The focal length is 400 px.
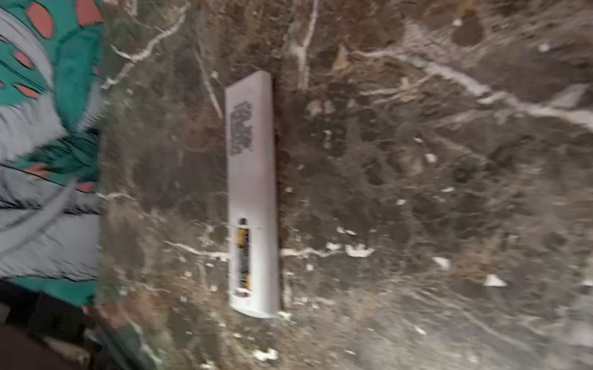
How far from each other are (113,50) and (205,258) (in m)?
0.38

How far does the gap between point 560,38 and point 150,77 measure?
0.45 meters

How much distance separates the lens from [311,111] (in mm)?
303

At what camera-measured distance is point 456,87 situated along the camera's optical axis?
0.22 metres

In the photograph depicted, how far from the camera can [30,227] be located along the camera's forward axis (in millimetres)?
655

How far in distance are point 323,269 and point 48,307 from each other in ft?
0.57

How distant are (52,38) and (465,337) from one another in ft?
2.34

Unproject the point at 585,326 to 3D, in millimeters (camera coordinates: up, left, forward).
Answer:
(-58, -125, 173)

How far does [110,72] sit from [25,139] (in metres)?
0.18

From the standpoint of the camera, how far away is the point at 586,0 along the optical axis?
0.19 metres

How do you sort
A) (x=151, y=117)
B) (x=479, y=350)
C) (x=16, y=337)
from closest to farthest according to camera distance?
(x=16, y=337)
(x=479, y=350)
(x=151, y=117)

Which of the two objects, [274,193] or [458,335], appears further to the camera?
[274,193]

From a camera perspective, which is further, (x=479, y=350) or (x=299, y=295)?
(x=299, y=295)

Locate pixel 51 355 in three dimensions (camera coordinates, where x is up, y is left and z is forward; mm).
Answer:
(-61, 93, 142)

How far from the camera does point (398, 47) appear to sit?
25.1cm

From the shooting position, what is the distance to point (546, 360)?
7.16 inches

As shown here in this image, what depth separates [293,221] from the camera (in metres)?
0.31

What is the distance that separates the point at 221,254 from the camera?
0.39 m

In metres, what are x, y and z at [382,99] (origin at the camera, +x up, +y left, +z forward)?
(0.047, -0.052, 0.258)

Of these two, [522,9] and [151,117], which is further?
[151,117]

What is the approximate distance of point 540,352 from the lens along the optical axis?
0.604 ft

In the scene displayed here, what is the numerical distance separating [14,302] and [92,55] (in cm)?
62.3

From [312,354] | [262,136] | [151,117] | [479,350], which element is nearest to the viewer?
[479,350]
